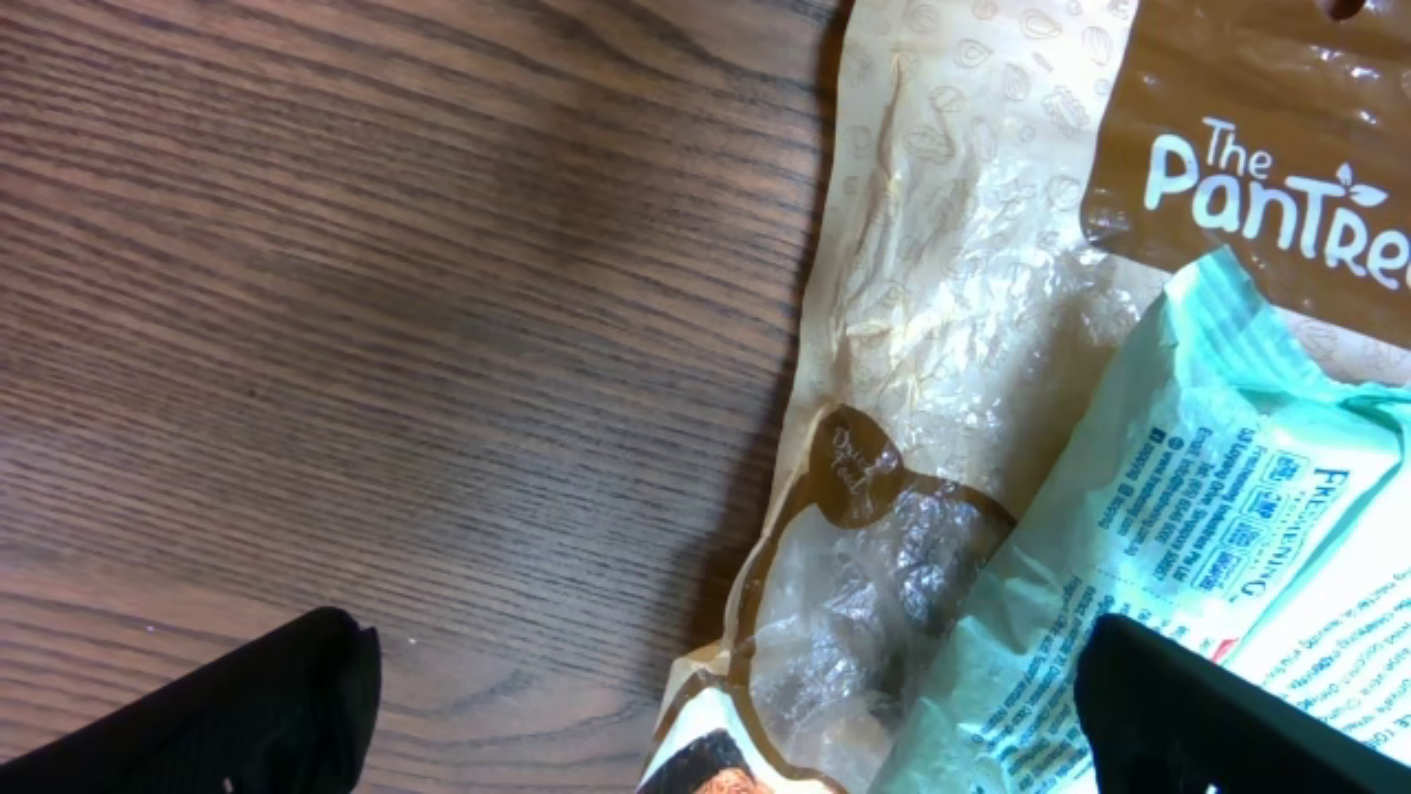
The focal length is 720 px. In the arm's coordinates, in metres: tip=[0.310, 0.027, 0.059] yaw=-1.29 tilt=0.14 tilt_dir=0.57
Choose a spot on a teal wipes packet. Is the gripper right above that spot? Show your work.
Teal wipes packet: pixel (1218, 488)
Where the gripper would land: (716, 454)
Gap right in the image ~ 0.066 m
Gap up in the image ~ 0.024 m (measured in the arm's xy plane; from this camera angle, the point appears below the landing spot)
Image right, in the arm's axes = (cos(yaw), sin(yaw)) = (cos(-1.29), sin(-1.29)) = (0.277, -0.961)
Image up, in the arm's axes = (-sin(yaw), cos(yaw)) = (0.961, 0.277)
Move = gap right * image right + gap up * image up = 0.066 * (0.277, -0.961) + 0.024 * (0.961, 0.277) = (0.041, -0.057) m
New position = tip + move = (0.310, 0.027) + (0.041, -0.057) = (0.351, -0.030) m
Length of the move = sqrt(0.041**2 + (-0.057)**2) = 0.070 m
Lined up (within 0.02 m)? 0.070 >= 0.02, so no
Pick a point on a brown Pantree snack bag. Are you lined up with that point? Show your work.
Brown Pantree snack bag: pixel (1085, 140)
Where the gripper would land: (716, 454)
Gap right in the image ~ 0.059 m
Gap up in the image ~ 0.066 m
Image right, in the arm's axes = (cos(yaw), sin(yaw)) = (cos(-1.29), sin(-1.29)) = (0.277, -0.961)
Image up, in the arm's axes = (-sin(yaw), cos(yaw)) = (0.961, 0.277)
Move = gap right * image right + gap up * image up = 0.059 * (0.277, -0.961) + 0.066 * (0.961, 0.277) = (0.080, -0.038) m
New position = tip + move = (0.310, 0.027) + (0.080, -0.038) = (0.390, -0.011) m
Length of the move = sqrt(0.080**2 + (-0.038)**2) = 0.089 m
Lined up (within 0.02 m)? 0.089 >= 0.02, so no
